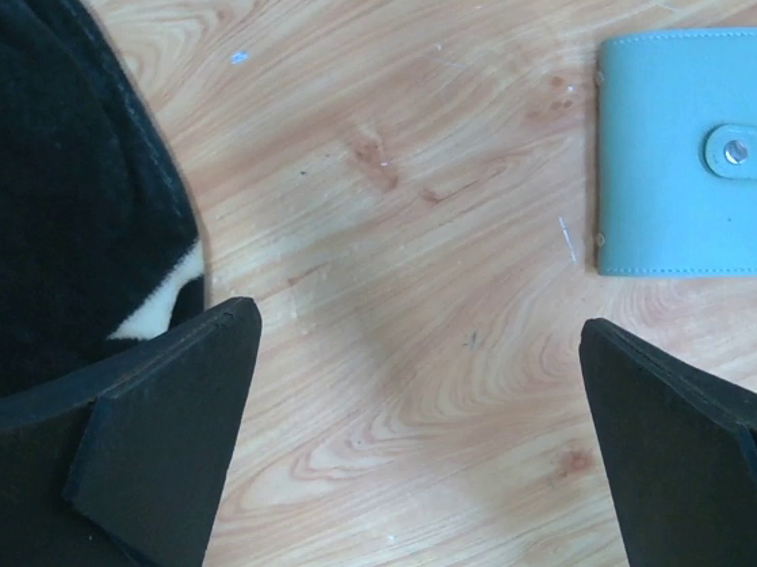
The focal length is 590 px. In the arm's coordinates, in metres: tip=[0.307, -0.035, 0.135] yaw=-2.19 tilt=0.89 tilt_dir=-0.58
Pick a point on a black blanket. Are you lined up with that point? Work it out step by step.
Black blanket: at (15, 249)
Where the gripper would land if lowered straight down: (425, 291)
Gap right in the image ≈ -0.135 m
Gap up in the image ≈ 0.017 m
Image right, in the arm's axes = (cos(yaw), sin(yaw)) = (cos(-2.19), sin(-2.19)) = (-0.580, -0.814)
Image up, in the arm's axes = (-sin(yaw), cos(yaw)) = (0.814, -0.580)
Move = gap right * image right + gap up * image up = -0.135 * (-0.580, -0.814) + 0.017 * (0.814, -0.580) = (0.092, 0.100) m
Goal = tip + move = (0.307, -0.035) + (0.092, 0.100) = (0.399, 0.065) m
Distance to move = sqrt(0.092^2 + 0.100^2) = 0.136 m
Lined up (within 0.02 m)? 0.136 >= 0.02, so no
